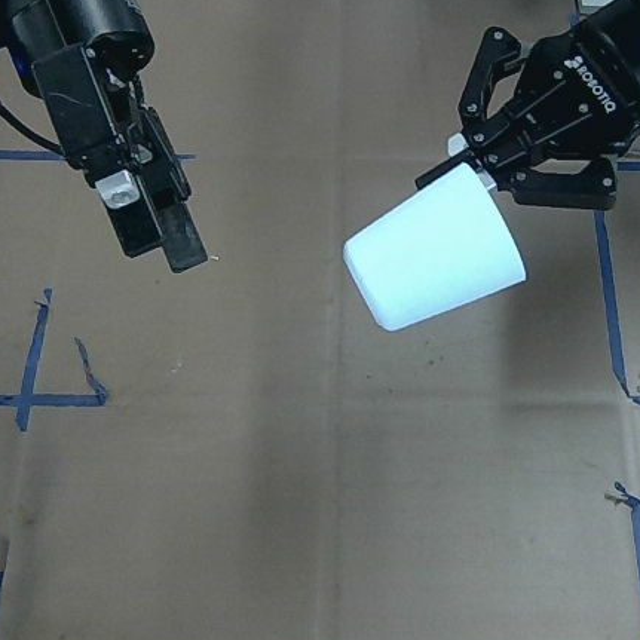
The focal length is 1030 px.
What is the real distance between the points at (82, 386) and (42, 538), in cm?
12.1
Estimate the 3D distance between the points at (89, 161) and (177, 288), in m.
0.412
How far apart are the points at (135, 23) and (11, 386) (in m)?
0.409
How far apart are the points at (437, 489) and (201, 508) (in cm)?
18.4
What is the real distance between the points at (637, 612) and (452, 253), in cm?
37.9
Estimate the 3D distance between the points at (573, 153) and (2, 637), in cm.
53.9
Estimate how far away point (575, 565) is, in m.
0.797
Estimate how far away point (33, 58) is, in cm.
54.8
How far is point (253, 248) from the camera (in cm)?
91.6
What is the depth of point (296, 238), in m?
0.932
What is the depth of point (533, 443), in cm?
84.3
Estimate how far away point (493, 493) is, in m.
0.824
